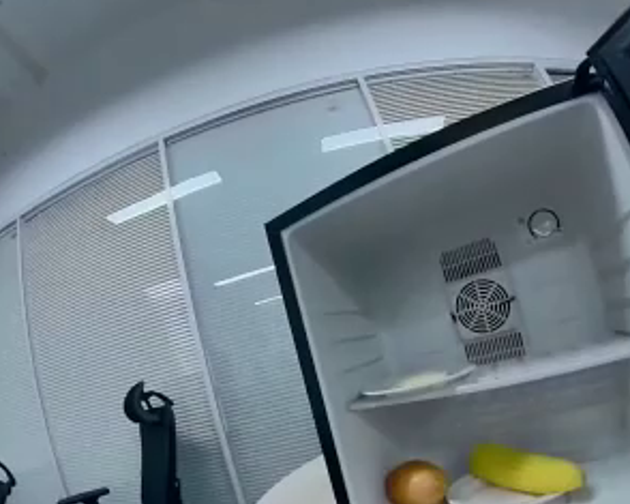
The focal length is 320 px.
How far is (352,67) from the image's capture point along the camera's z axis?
180.5cm

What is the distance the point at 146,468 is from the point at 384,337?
1268 millimetres

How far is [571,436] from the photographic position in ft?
1.13

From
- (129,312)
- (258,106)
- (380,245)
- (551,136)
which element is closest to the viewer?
(551,136)

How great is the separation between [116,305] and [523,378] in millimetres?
1731

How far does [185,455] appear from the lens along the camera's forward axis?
48.53 inches

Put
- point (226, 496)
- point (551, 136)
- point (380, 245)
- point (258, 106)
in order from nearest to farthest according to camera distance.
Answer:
point (551, 136) → point (380, 245) → point (226, 496) → point (258, 106)

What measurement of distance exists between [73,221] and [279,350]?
1434 millimetres

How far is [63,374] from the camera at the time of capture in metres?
1.41

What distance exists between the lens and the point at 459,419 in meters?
0.44

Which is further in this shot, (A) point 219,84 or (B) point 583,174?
(A) point 219,84

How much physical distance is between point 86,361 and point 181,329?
0.60m

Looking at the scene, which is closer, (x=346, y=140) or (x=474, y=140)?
(x=474, y=140)

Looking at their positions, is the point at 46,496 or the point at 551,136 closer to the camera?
the point at 551,136

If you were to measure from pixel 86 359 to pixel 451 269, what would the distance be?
176.1 cm

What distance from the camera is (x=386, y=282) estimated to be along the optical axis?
1.759 feet

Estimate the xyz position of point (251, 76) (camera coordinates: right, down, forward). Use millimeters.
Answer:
(-342, -1005, 1839)

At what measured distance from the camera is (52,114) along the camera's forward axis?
6.487 ft

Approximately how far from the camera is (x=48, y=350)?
1.47 m

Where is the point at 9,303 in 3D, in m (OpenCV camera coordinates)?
(-1.917, 0.175, 1.594)

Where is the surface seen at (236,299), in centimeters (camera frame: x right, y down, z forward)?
(-35.6, 20.4, 144.9)

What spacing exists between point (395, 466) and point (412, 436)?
7.9cm

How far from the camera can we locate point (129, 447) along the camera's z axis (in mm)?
1262
